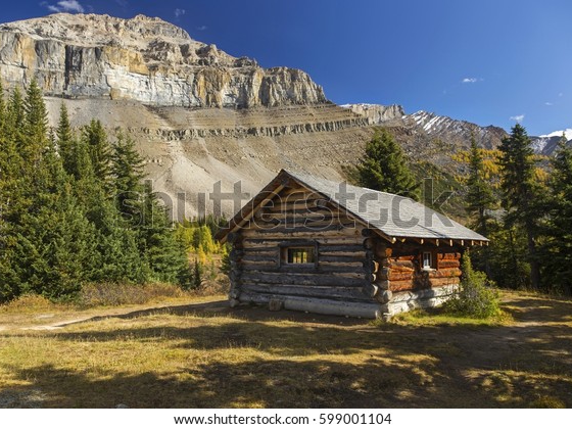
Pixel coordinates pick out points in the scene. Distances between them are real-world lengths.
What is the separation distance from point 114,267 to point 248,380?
20923mm

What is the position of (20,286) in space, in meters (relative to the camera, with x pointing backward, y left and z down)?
(-21.29, 14.92, 4.06)

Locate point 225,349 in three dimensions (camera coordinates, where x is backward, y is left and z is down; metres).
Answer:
(-9.51, 1.52, 3.39)

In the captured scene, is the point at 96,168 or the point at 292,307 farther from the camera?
the point at 96,168

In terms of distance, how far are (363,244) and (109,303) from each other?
15.3m

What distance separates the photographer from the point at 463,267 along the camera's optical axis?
17.6 meters

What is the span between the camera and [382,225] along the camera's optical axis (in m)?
13.6

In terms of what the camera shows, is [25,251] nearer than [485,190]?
Yes

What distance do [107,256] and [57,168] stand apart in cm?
778

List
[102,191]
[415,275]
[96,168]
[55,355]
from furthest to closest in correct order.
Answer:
[96,168] → [102,191] → [415,275] → [55,355]

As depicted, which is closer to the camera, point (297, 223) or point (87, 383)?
point (87, 383)

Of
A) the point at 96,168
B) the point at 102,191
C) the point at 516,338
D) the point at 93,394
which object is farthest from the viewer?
the point at 96,168

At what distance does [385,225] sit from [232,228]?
7.26 metres

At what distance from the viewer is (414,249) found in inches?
616

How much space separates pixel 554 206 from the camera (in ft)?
84.8

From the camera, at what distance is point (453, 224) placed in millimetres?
20181

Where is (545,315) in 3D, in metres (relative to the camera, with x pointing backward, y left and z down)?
(-15.08, -10.26, 3.97)

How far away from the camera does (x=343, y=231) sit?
14.6 m

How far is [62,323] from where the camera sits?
1537cm

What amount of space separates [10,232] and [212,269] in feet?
123

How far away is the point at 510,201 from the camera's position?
30882mm

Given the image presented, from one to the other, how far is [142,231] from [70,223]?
7060mm

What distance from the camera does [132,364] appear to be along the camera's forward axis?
8262 millimetres
